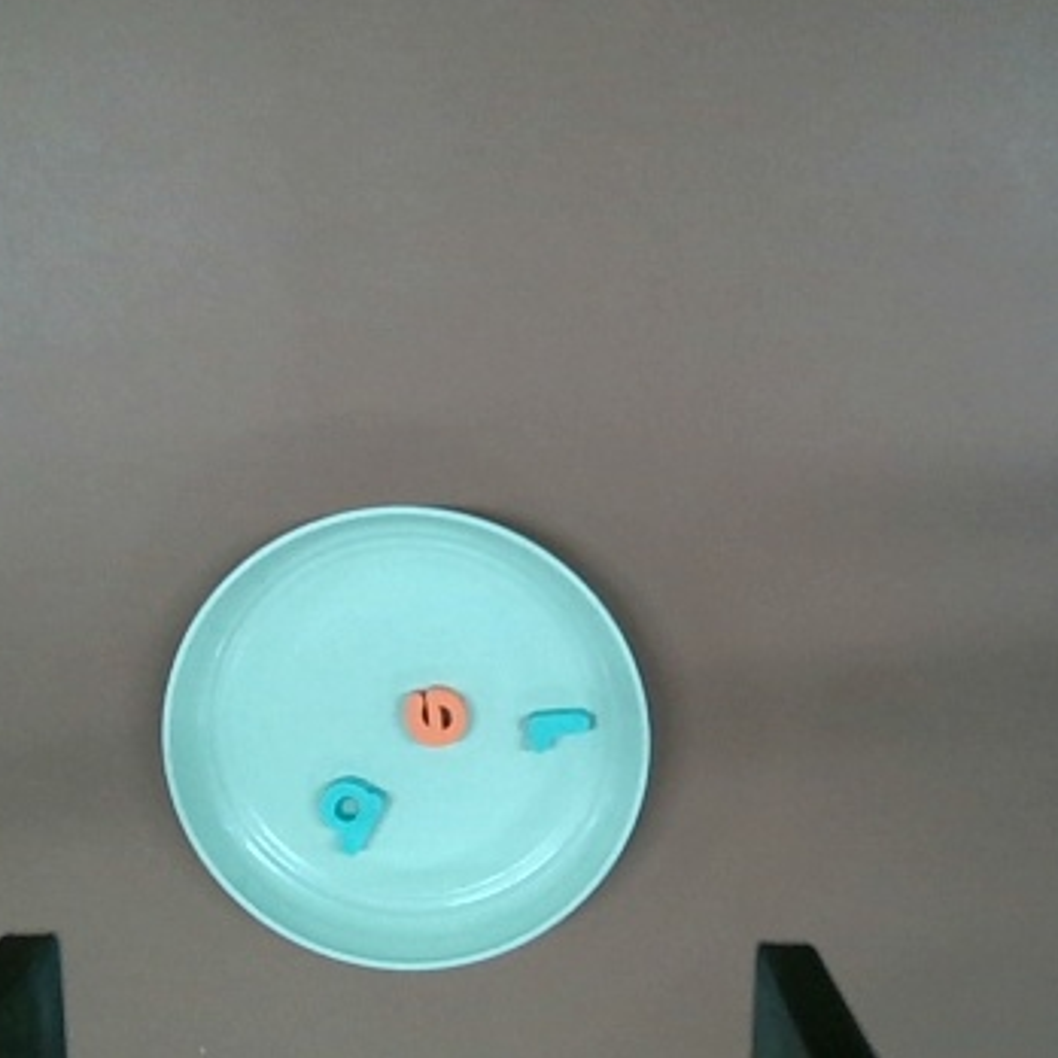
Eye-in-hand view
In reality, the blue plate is 20 centimeters wide.
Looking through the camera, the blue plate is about 51 centimeters away.
